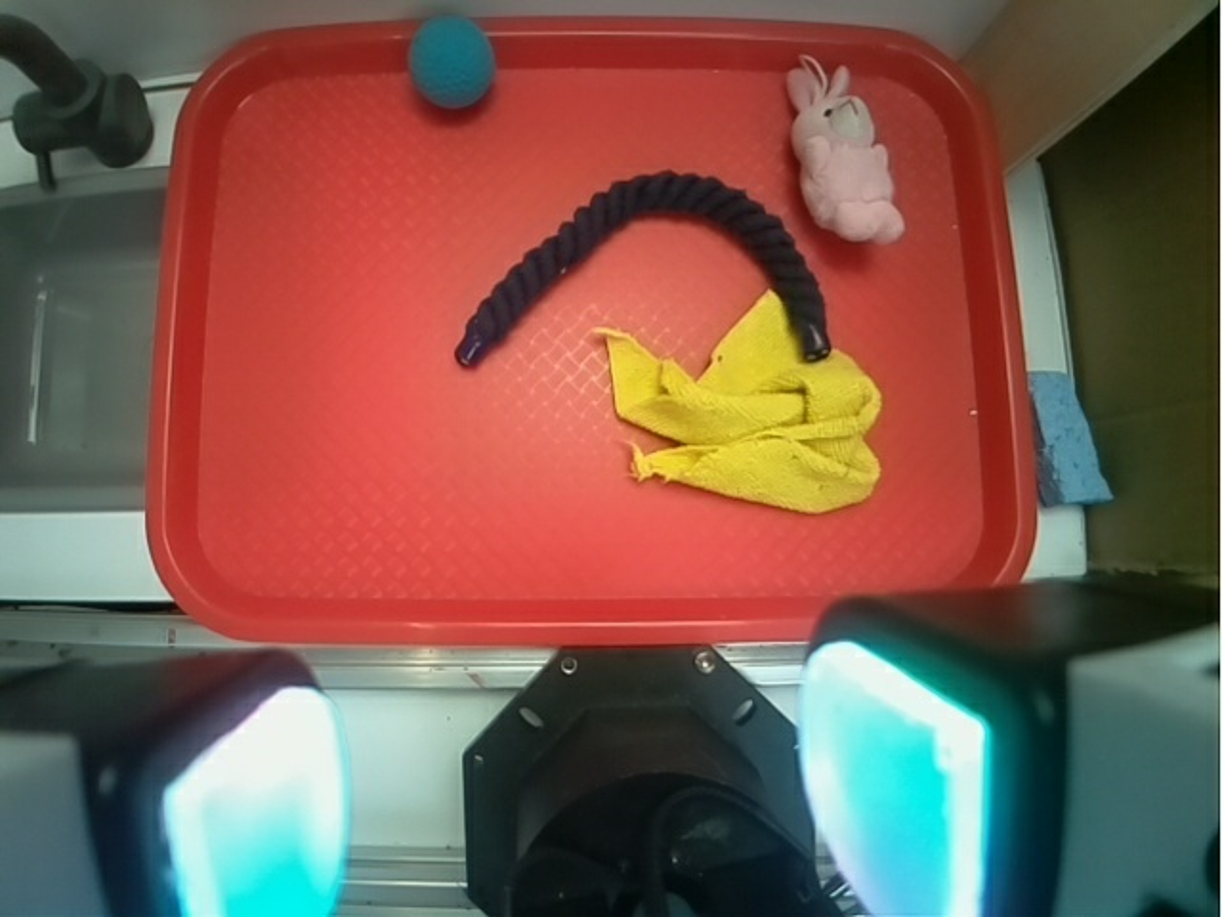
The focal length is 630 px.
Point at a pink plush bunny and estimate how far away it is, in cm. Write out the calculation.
Pixel: (846, 165)
Endpoints: (799, 161), (875, 142)
Size in pixels = sqrt((875 - 799)^2 + (161 - 142)^2) = 78 px
Real size: about 3.7 cm
Depth = focal length * real size / size in pixels = 630 * 3.7 / 78 = 29.9 cm
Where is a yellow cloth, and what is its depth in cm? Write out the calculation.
Pixel: (766, 409)
Endpoints: (654, 434), (875, 384)
Size in pixels = sqrt((875 - 654)^2 + (434 - 384)^2) = 227 px
Real size: about 9.8 cm
Depth = focal length * real size / size in pixels = 630 * 9.8 / 227 = 27.2 cm
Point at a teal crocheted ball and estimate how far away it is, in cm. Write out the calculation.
Pixel: (451, 60)
Endpoints: (409, 63), (495, 63)
Size in pixels = 495 - 409 = 86 px
Real size: about 4.1 cm
Depth = focal length * real size / size in pixels = 630 * 4.1 / 86 = 30.0 cm
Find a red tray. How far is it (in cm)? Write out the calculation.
Pixel: (342, 499)
Endpoints: (157, 333), (1018, 333)
Size in pixels = 1018 - 157 = 861 px
Real size: about 41.6 cm
Depth = focal length * real size / size in pixels = 630 * 41.6 / 861 = 30.4 cm
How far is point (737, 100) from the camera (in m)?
0.317
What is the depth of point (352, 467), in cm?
29.7
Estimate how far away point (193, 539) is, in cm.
28.9
